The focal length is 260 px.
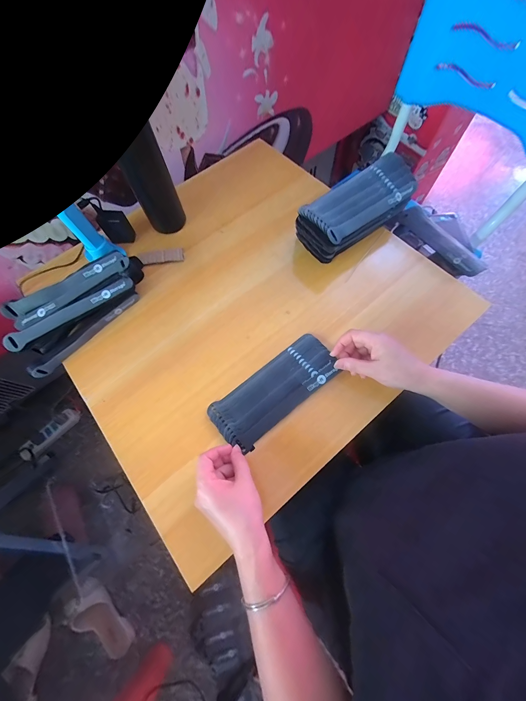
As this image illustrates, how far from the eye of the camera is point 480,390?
322mm

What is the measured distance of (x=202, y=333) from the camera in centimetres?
42.7

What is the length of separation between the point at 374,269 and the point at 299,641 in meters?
0.510

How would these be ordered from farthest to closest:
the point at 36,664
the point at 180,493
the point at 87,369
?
1. the point at 36,664
2. the point at 87,369
3. the point at 180,493

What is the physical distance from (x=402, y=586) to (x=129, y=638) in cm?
88.6

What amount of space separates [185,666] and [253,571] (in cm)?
71.4

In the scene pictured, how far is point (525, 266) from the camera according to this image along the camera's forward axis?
1.309 m

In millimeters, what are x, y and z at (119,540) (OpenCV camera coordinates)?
(-431, 571, 775)

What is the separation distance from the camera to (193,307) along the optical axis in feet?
1.499

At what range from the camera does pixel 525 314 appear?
1.139 meters

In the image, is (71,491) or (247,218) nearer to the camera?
(247,218)

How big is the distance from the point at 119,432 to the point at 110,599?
666 mm

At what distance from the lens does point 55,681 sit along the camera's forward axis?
643 millimetres

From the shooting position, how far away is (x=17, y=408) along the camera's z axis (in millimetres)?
890

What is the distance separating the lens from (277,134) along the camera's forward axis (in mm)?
772

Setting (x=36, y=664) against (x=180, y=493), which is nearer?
(x=180, y=493)

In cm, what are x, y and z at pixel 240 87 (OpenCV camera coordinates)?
(-5.4, -63.2, 62.0)

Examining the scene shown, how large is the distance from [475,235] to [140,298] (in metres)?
0.756

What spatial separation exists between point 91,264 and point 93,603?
85.4 centimetres

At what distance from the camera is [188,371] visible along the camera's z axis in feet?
1.344

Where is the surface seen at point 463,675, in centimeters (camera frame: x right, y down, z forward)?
(9.7, 15.7, 12.5)

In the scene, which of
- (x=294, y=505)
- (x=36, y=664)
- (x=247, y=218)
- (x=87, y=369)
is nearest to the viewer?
(x=294, y=505)

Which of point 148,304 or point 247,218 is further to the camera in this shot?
point 247,218
